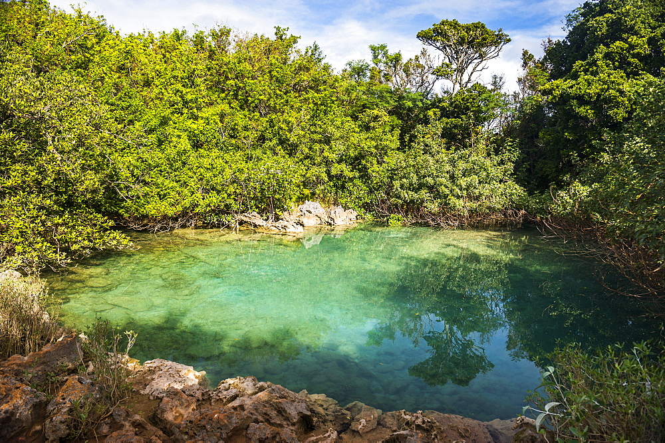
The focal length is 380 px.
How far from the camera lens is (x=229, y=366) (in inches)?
256

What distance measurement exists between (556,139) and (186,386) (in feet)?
65.9

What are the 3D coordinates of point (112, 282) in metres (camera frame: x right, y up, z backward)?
(-5.90, -1.64, -10.29)

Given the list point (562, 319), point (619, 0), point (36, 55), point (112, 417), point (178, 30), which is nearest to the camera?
point (112, 417)

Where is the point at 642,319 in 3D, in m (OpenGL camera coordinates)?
(6.72, -2.13, -8.33)

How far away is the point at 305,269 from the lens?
12.4 metres

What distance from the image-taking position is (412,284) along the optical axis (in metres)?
11.1

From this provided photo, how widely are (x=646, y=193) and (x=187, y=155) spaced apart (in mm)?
14908

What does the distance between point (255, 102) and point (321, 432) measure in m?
19.3

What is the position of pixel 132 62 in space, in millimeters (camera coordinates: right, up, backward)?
(-9714, 7701, -18625)

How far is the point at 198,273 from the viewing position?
11.4 m

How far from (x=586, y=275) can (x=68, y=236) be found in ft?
46.7

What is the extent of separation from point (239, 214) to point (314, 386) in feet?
42.4

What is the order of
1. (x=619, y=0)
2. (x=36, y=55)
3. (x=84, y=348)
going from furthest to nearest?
(x=619, y=0) → (x=36, y=55) → (x=84, y=348)

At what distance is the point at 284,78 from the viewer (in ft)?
72.0

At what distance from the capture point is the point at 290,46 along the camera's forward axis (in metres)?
24.6

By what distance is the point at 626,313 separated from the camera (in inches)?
344

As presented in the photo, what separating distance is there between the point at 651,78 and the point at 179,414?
18.8 m

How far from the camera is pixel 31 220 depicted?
8984mm

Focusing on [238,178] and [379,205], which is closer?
[238,178]

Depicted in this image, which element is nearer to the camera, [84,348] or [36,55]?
[84,348]

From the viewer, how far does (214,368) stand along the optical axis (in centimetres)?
642
